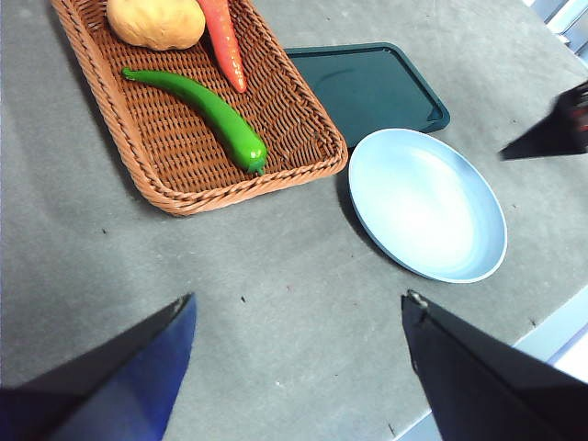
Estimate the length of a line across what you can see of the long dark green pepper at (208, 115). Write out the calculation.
Physical span ≈ 14.0 cm
Edges: (150, 69), (265, 160)
Span in the image = √((265 − 150)² + (160 − 69)²) = 147 px
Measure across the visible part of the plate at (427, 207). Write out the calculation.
Physical span ≈ 19.6 cm
Edges: (360, 141), (492, 273)
Span in the image = √((492 − 360)² + (273 − 141)²) = 187 px
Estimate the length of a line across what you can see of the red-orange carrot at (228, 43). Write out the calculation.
Physical span ≈ 2.6 cm
Edges: (213, 48), (237, 41)
Span in the image = √((237 − 213)² + (48 − 41)²) = 25 px
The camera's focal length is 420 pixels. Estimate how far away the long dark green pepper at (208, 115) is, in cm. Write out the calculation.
Depth = focal length × physical span / span in the image = 420 × 14.0 / 147 = 40.0 cm
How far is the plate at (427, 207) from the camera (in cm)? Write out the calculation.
Depth = focal length × physical span / span in the image = 420 × 19.6 / 187 = 44.0 cm
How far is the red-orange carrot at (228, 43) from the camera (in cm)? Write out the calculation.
Depth = focal length × physical span / span in the image = 420 × 2.6 / 25 = 43.7 cm
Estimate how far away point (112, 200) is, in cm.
34.5
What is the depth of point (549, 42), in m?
0.858
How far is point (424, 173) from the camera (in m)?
0.506
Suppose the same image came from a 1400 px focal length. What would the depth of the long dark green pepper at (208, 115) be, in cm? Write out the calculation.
Depth = focal length × physical span / span in the image = 1400 × 14.0 / 147 = 133.3 cm
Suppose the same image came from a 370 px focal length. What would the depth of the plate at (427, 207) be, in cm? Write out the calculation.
Depth = focal length × physical span / span in the image = 370 × 19.6 / 187 = 38.8 cm
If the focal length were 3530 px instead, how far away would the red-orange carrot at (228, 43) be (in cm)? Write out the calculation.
Depth = focal length × physical span / span in the image = 3530 × 2.6 / 25 = 367.1 cm
